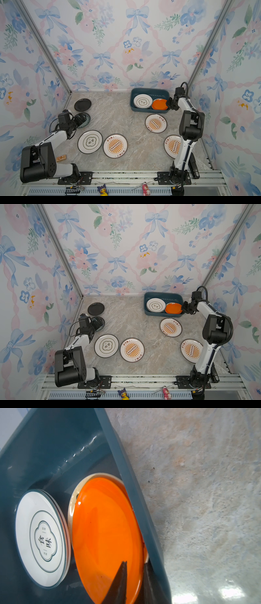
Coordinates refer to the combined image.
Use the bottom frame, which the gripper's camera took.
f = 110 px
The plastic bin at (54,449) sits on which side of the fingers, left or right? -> left
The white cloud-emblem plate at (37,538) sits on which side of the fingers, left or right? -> left
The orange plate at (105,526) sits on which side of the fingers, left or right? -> left
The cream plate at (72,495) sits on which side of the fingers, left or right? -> left
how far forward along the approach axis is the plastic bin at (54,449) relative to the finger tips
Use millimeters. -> around 133 mm
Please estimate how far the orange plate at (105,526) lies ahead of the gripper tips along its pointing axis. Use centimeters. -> around 4.5 cm
